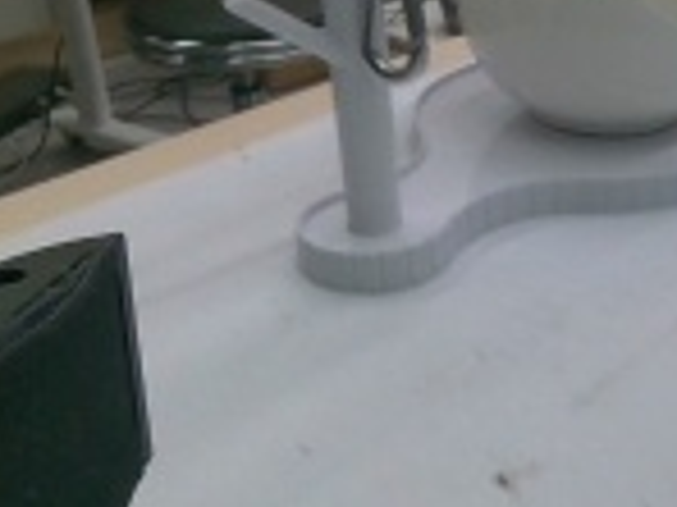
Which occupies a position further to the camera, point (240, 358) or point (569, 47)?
point (569, 47)

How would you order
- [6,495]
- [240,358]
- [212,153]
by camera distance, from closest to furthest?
[6,495] → [240,358] → [212,153]

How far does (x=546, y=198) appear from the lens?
395 mm

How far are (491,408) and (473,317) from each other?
0.166 feet

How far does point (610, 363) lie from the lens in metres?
0.31

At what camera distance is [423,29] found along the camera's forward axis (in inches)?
13.52

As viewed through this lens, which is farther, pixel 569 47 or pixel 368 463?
pixel 569 47

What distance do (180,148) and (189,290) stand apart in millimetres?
175

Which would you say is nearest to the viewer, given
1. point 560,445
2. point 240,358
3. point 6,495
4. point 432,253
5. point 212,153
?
point 6,495

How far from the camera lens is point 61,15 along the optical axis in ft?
6.34

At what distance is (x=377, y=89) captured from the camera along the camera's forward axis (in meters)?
0.34

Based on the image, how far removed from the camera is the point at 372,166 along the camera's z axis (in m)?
0.36

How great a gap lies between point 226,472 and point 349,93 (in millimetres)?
135

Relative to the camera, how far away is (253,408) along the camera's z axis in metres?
0.30

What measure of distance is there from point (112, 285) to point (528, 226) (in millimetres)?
320

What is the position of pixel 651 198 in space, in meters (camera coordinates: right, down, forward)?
(0.128, -0.022, 0.392)

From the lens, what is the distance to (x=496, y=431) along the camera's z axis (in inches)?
11.14

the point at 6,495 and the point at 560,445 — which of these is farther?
the point at 560,445

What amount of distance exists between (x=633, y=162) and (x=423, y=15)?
12.0 centimetres

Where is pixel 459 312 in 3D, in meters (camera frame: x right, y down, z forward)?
(0.043, 0.020, 0.340)

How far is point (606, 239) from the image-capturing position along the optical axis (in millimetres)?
376

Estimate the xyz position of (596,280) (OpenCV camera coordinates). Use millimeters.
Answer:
(94, 10, 350)

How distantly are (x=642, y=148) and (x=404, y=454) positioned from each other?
20.3 centimetres
